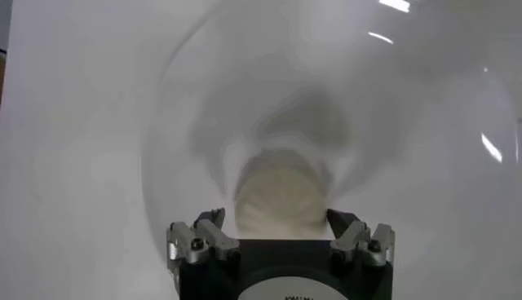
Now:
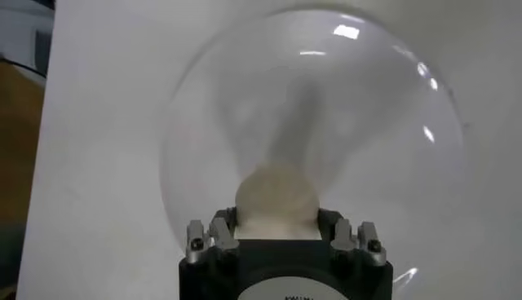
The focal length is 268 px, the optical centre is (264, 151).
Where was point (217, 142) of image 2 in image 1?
[212, 140]
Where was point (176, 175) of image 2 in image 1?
[162, 180]
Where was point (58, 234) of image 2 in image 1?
[23, 247]
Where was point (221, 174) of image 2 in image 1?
[217, 178]
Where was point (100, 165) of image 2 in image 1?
[74, 166]
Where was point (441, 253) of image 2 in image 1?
[477, 275]
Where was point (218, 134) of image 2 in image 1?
[214, 131]
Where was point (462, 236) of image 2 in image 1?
[503, 256]
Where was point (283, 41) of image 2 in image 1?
[294, 19]
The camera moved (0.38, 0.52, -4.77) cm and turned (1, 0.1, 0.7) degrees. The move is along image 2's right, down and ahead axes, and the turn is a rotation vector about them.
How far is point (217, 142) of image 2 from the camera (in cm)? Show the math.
Same point in image 1: (212, 140)
Lens distortion: small
With the camera's turn undone = (212, 140) rotated by (-1, -0.1, -0.7) degrees = (211, 145)
Parallax in x = 211 − 217 = -6 px, too small to triangulate
Depth by eye ≈ 28.3 cm
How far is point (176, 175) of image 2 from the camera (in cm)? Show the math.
Same point in image 1: (162, 180)
Lens distortion: small
With the camera's turn undone = (162, 180) rotated by (-1, -0.1, -0.7) degrees = (162, 186)
Parallax in x = 162 − 176 = -14 px
Pixels from centre = 162 − 264 = -102 px
Depth = (focal length × move right − pixels from centre × move ahead) ÷ parallax = (268 × 0.38 − (-102) × (-4.77)) ÷ (-14) = (101.84 − 486.54) ÷ (-14) = -384.7 ÷ (-14) = 27.5 cm
